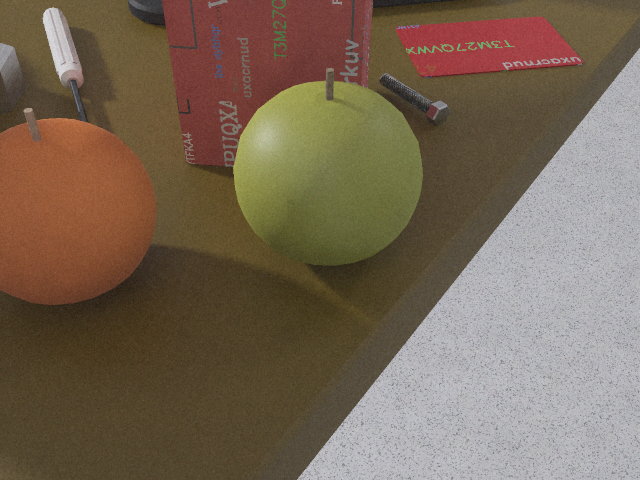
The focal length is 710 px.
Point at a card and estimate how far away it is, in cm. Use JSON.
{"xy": [486, 47], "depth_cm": 37.4}
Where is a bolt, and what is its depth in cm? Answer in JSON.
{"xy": [417, 100], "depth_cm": 32.5}
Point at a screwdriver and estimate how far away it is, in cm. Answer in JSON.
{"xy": [65, 56], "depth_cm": 34.3}
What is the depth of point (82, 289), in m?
0.219
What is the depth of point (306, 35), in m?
0.253
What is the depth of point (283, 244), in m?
0.231
